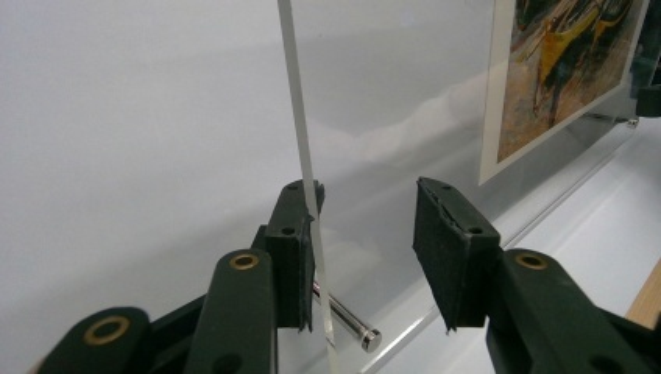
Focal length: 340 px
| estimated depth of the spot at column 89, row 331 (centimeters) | 5.6 |
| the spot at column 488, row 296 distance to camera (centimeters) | 7.6 |
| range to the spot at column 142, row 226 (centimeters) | 15.2 |
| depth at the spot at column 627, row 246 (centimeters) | 22.7 |
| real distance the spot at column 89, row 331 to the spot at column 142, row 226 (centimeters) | 10.7 |
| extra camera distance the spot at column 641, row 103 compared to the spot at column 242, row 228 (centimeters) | 8.9 |
